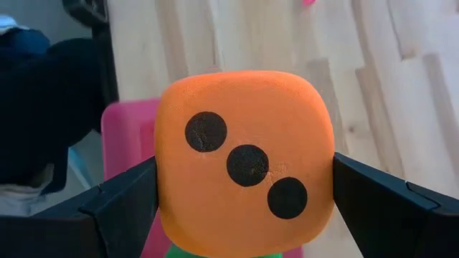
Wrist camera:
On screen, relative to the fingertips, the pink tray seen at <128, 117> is higher.
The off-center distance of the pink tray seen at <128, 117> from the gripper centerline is 11.8 cm to the left.
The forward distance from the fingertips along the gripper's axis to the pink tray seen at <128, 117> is 13.9 cm.
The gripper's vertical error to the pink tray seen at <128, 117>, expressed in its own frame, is 2.2 cm down.
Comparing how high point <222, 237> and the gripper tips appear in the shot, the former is lower.
